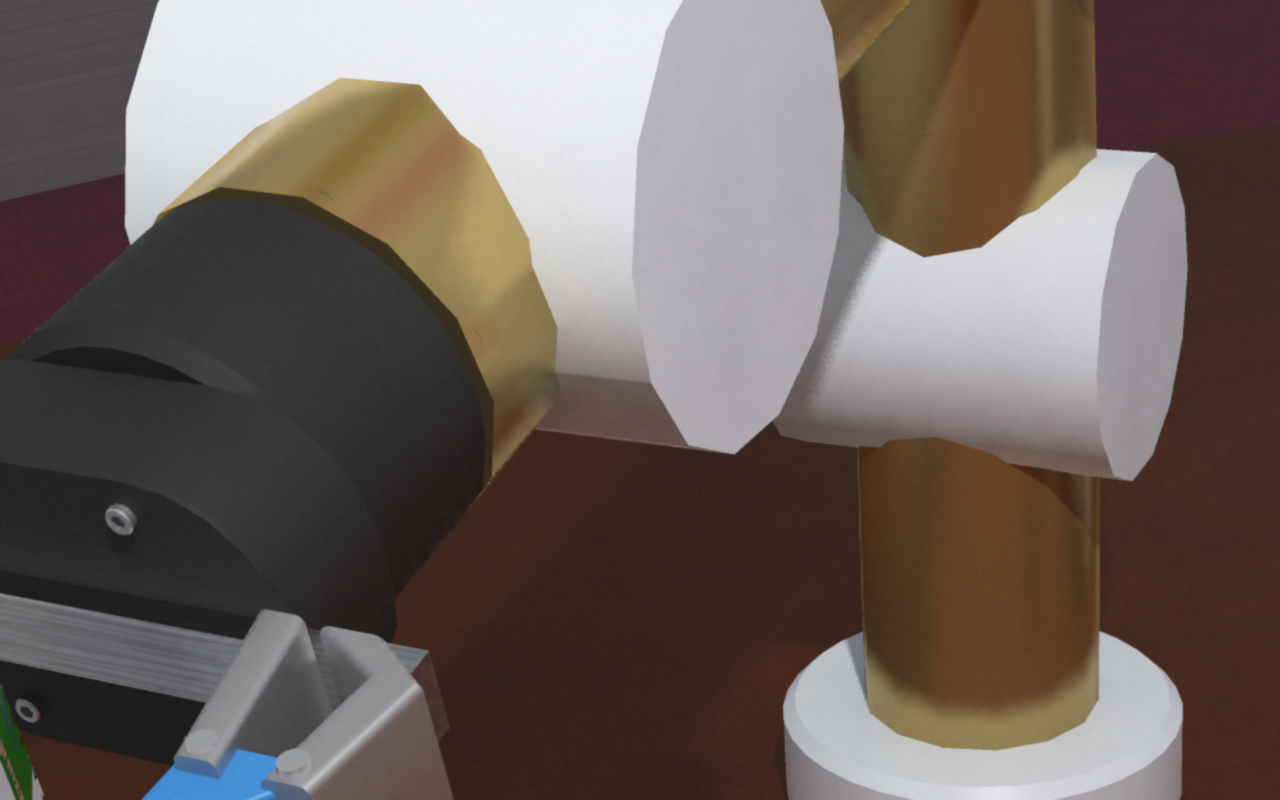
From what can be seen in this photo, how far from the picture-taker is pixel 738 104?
48.4cm

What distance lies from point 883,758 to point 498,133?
1.332 feet

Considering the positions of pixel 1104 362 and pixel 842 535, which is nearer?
pixel 1104 362

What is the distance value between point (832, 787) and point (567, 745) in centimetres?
12.2

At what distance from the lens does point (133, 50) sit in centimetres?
401.9

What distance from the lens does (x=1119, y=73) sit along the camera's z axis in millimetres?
4256

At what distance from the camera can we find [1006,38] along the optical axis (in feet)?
2.412

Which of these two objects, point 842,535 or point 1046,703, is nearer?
point 1046,703

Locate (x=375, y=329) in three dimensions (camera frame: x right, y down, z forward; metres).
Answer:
(-0.043, -0.011, 0.428)

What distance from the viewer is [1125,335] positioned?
0.768m

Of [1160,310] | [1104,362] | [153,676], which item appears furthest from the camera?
[1160,310]

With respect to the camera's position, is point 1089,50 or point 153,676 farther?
point 1089,50

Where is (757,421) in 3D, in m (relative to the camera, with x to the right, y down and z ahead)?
(0.022, 0.004, 0.508)

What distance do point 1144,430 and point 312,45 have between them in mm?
389

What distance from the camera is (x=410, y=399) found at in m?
0.429

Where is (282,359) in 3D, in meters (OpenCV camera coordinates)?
(-0.056, -0.006, 0.415)

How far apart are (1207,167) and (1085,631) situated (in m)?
0.722

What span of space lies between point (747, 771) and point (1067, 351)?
0.215 m

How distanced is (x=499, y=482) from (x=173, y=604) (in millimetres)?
731

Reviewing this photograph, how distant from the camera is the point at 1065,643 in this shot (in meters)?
0.817

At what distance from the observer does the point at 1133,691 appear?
2.791 feet

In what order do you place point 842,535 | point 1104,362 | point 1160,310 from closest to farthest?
point 1104,362 → point 1160,310 → point 842,535

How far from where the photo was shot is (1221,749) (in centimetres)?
88.3
